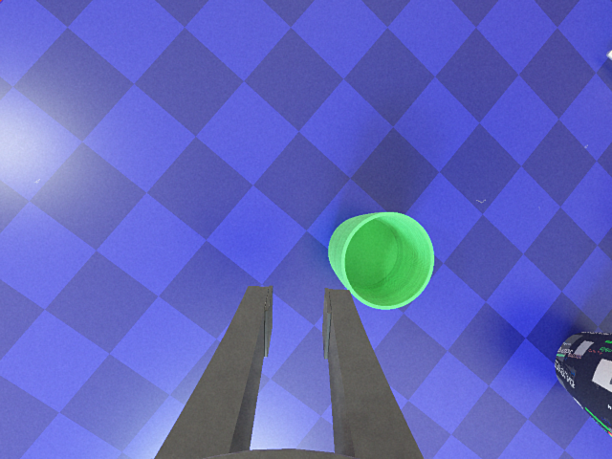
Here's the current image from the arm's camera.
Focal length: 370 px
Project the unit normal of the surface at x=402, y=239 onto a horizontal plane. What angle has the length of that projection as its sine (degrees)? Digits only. 84
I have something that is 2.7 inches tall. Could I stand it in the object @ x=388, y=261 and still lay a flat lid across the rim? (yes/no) no
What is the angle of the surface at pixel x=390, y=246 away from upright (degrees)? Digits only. 90
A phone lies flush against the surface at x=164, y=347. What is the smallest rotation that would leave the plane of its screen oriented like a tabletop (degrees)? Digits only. 0
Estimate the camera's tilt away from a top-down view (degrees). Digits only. 11
